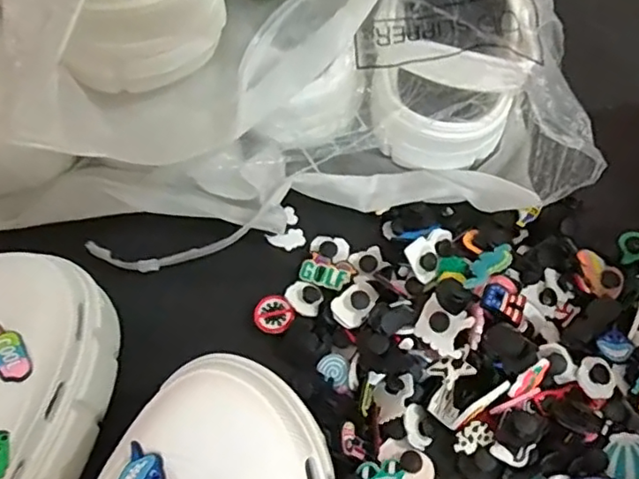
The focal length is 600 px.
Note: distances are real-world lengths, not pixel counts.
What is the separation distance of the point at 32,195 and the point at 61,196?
0.017 m

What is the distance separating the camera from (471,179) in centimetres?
39.7

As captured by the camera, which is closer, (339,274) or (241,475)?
(241,475)

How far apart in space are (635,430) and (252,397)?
21.1cm

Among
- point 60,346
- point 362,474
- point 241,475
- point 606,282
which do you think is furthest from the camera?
point 606,282

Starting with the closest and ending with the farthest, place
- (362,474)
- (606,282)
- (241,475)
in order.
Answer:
(241,475) → (362,474) → (606,282)

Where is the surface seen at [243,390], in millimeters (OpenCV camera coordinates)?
(-34, 68, 269)

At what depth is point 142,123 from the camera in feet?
1.121

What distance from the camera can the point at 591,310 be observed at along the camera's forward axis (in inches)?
14.13

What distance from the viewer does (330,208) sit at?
0.408 m

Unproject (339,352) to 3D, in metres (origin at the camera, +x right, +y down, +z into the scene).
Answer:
(0.012, 0.067, 0.355)

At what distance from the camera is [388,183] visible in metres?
0.400

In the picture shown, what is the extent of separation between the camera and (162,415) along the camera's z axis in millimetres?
263

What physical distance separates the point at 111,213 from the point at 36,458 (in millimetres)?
165

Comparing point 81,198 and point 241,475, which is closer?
point 241,475

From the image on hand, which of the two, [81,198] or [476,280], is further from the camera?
[81,198]

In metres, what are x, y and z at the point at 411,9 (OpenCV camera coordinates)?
(0.057, -0.142, 0.366)

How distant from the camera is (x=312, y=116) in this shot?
383mm

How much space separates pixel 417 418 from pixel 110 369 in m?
0.173

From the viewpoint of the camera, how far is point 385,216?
399mm

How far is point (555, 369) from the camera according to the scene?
0.334 metres

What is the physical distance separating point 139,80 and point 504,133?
23.8cm
